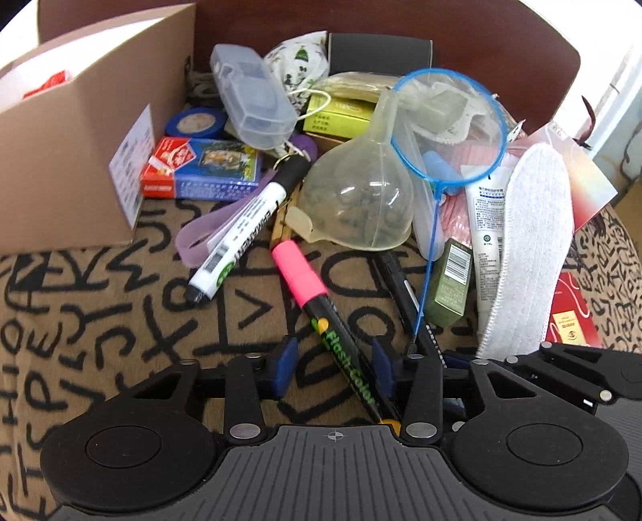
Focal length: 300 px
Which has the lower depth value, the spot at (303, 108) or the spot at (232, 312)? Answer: the spot at (232, 312)
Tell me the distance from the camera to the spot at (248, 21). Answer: 24.9 cm
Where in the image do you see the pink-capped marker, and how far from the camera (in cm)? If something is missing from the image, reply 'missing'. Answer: (321, 316), 16.4 cm
